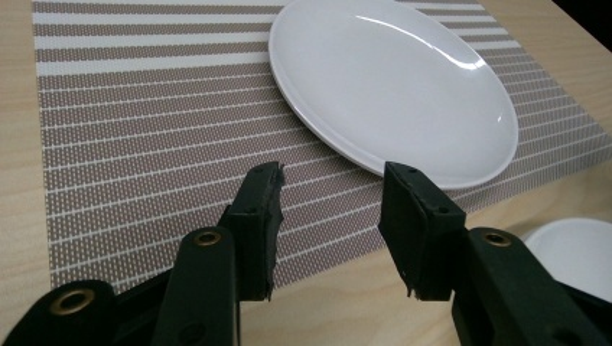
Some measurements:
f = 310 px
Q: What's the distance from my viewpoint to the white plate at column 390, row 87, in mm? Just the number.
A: 255
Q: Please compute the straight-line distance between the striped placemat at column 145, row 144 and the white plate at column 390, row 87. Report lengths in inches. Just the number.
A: 7.3
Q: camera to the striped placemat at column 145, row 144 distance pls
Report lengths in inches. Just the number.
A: 6.8
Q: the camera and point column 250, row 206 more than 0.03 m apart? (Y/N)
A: Y.
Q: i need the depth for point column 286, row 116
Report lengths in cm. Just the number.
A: 21.1
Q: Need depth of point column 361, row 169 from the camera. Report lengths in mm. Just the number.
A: 206
